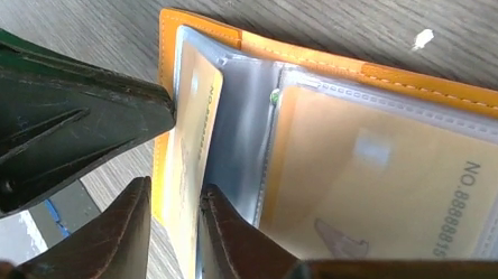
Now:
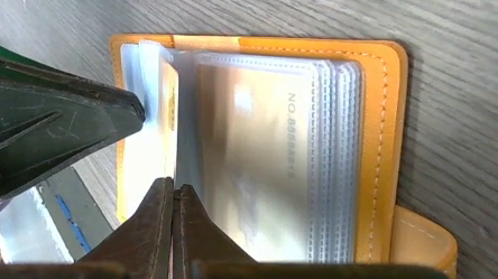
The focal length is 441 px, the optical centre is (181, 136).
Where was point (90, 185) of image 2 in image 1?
[97, 195]
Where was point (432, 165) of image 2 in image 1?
out of view
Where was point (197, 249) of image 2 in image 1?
on the gripper
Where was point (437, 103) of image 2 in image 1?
out of view
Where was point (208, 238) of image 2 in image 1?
on the gripper
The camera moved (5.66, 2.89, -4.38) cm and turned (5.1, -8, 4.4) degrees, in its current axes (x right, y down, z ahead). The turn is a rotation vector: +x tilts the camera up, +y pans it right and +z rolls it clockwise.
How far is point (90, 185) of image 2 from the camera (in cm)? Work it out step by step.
In image 1: (97, 195)
Lens distortion: small
With the camera's turn undone = (97, 195) rotated by (-5.1, 8, -4.4) degrees = (165, 238)
Shift in x = 165 - 90 = 75 px
Pixels from centre = 165 - 181 = -16 px
Depth = (focal length * move right - pixels from centre * move ahead) / shift = (441 * 5.66 - (-16) * (-4.38)) / 75 = (2496.06 - 70.08) / 75 = 2425.98 / 75 = 32.3 cm
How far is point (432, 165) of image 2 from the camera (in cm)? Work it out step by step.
In image 1: out of view, so can't triangulate
Estimated depth: about 10.1 cm
